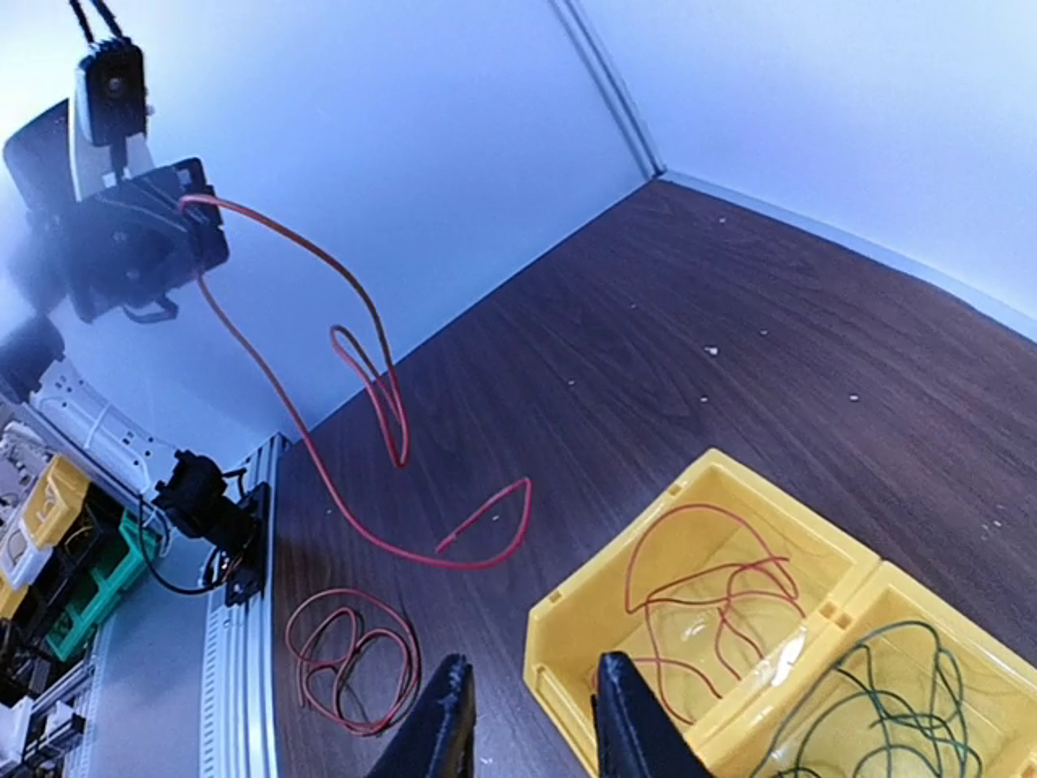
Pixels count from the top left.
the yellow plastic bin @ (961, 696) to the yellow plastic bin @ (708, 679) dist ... 14.7 cm
